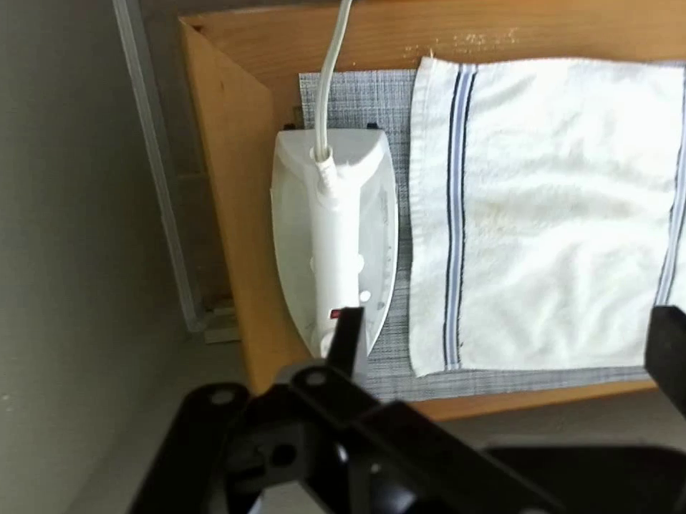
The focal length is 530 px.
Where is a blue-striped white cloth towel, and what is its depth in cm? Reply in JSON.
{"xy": [570, 164], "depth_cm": 50.4}
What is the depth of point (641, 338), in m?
0.573
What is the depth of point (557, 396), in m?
0.585
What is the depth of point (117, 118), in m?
0.853
